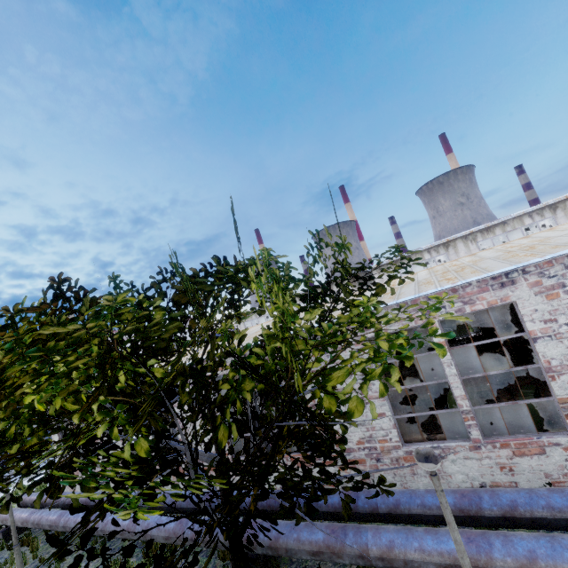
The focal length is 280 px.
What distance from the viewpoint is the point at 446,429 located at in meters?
10.1

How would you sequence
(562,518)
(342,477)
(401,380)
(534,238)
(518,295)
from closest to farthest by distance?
(342,477), (562,518), (518,295), (534,238), (401,380)

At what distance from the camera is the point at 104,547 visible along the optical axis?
323 cm

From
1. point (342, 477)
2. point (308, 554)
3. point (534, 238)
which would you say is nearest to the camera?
point (342, 477)

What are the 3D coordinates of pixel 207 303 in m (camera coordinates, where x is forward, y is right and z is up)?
(6.12, -1.66, -0.43)

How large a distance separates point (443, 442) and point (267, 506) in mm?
4900

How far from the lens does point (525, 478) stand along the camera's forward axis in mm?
6695

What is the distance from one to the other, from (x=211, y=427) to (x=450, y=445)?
20.9ft

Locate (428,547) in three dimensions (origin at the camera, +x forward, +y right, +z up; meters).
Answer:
(4.70, 2.39, -4.36)

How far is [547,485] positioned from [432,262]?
128 feet

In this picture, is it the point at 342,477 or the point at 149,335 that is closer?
the point at 149,335

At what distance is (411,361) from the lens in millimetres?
1946

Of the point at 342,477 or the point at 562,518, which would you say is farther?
the point at 562,518

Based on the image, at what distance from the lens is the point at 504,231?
24.6 metres

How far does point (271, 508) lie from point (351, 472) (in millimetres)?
2755

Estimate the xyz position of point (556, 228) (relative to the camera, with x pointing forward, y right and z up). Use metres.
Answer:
(10.10, 9.71, 1.97)

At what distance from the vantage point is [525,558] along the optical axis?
409cm

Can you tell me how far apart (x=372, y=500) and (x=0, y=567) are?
13.6 meters

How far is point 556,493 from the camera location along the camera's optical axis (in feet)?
15.9

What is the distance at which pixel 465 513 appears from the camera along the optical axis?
207 inches

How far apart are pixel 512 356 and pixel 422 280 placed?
817 cm

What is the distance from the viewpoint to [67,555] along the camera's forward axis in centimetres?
303

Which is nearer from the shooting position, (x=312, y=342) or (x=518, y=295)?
(x=312, y=342)
